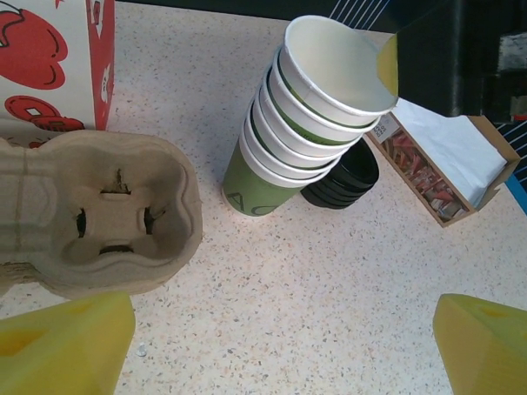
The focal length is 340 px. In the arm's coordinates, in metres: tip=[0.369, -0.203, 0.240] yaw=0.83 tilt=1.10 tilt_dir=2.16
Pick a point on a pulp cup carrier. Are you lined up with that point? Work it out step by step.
Pulp cup carrier: pixel (96, 207)
Going straight down, the gripper lands at: (162, 368)
Error right in the image ~ -0.075 m
Error up in the image ~ 0.097 m
Image right, in the arm's axes = (cos(yaw), sin(yaw)) = (cos(0.83), sin(0.83)) = (0.675, 0.738)
Image up, in the arm's axes = (-sin(yaw), cos(yaw)) = (-0.738, 0.675)
Move = error right * image right + error up * image up = -0.075 * (0.675, 0.738) + 0.097 * (-0.738, 0.675) = (-0.122, 0.010) m
Target = tip + move = (0.369, -0.203) + (-0.122, 0.010) = (0.247, -0.193) m
Distance to move = sqrt((-0.122)**2 + 0.010**2) = 0.122 m
Lined up (within 0.02 m)? 0.122 >= 0.02, so no
